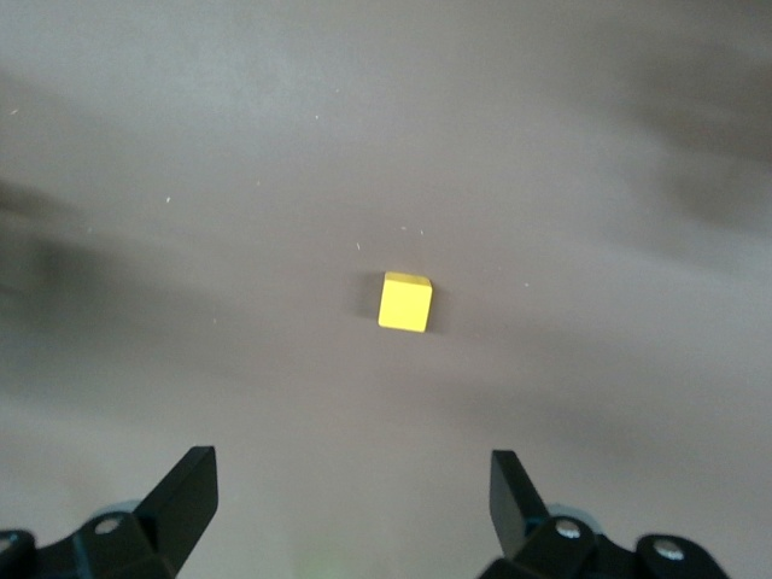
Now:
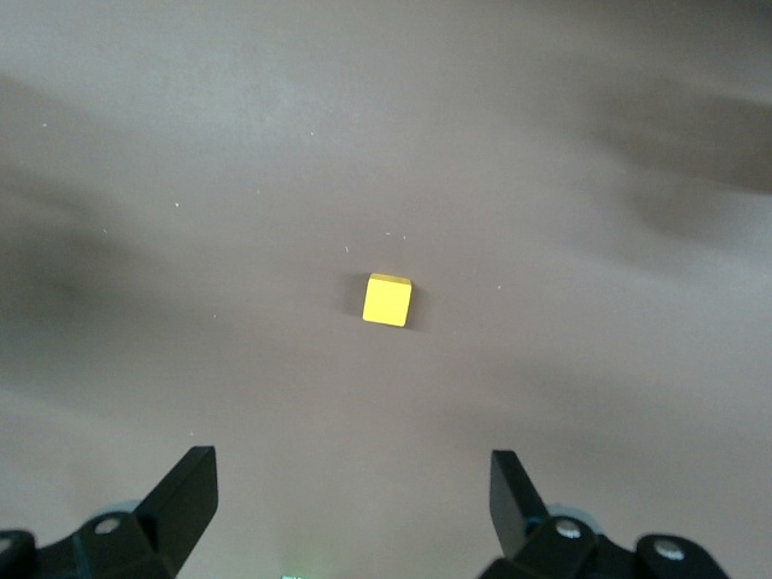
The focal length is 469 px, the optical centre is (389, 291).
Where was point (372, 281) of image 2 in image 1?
[388, 283]
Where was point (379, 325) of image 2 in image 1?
[397, 330]
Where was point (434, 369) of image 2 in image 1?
[455, 373]
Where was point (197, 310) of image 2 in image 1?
[195, 314]
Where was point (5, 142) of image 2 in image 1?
out of view
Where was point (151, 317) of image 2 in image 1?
[146, 323]
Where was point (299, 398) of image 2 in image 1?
[310, 406]
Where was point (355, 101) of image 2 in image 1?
[364, 79]
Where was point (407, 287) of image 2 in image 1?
[427, 289]
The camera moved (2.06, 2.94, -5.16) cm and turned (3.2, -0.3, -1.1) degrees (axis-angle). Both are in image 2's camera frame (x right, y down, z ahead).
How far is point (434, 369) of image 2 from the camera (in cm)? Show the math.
In image 1: (455, 373)
Lens distortion: small
With the camera's turn undone = (455, 373) rotated by (-3.2, 0.3, 1.1) degrees = (456, 402)
Disparity in y = 402 - 369 = 33 px
Pixels from centre = 402 - 291 = 111 px
Depth = (focal length * move down - pixels from centre * move ahead) / disparity = (469 * 2.94 - 111 * (-5.16)) / 33 = (1378.86 - (-572.76)) / 33 = 1951.62 / 33 = 59.1 cm
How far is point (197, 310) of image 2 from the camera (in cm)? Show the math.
In image 1: (195, 314)
Lens distortion: small
With the camera's turn undone = (195, 314) rotated by (-3.2, 0.3, 1.1) degrees = (196, 337)
Disparity in y = 337 - 310 = 27 px
Pixels from centre = 337 - 291 = 46 px
Depth = (focal length * move down - pixels from centre * move ahead) / disparity = (469 * 2.94 - 46 * (-5.16)) / 27 = (1378.86 - (-237.36)) / 27 = 1616.22 / 27 = 59.9 cm
